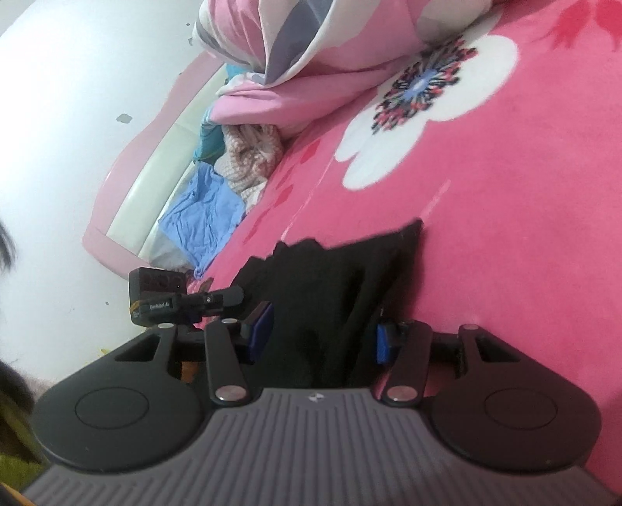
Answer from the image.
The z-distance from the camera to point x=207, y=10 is 32.0 cm.
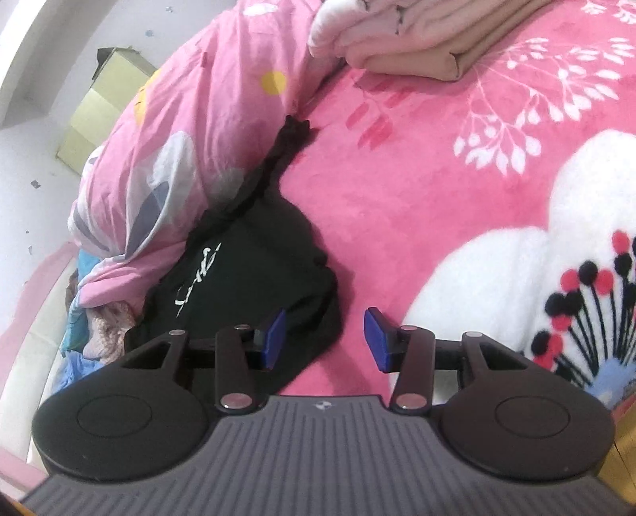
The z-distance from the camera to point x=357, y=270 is 19.8 cm.
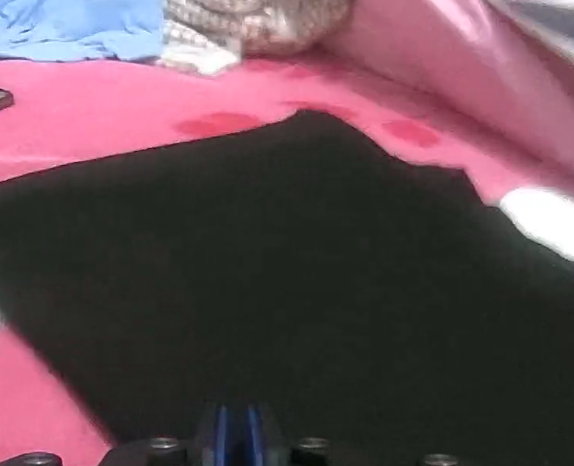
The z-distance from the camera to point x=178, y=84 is 47.3 cm.
